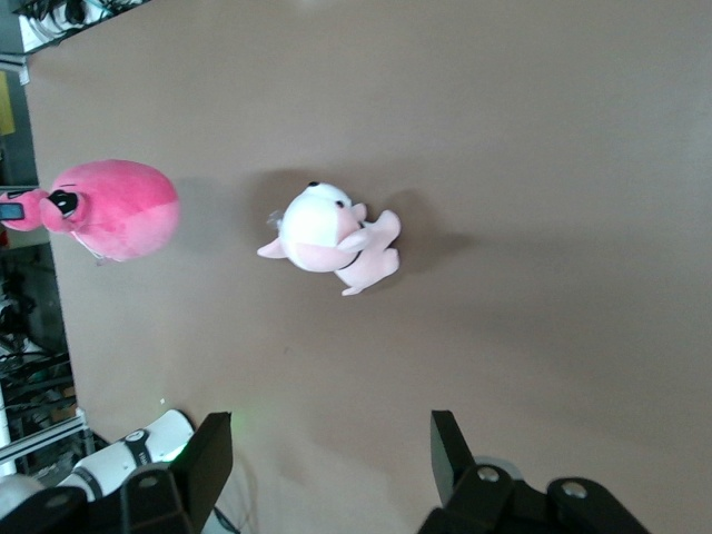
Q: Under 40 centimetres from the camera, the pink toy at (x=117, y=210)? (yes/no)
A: no
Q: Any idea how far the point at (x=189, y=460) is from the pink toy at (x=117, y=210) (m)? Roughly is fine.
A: That's roughly 0.61 metres.
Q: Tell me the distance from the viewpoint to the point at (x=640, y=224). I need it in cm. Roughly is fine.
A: Roughly 46 centimetres.
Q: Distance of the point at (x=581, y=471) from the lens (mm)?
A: Somewhere near 540 millimetres.
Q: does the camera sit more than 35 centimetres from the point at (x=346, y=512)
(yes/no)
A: yes
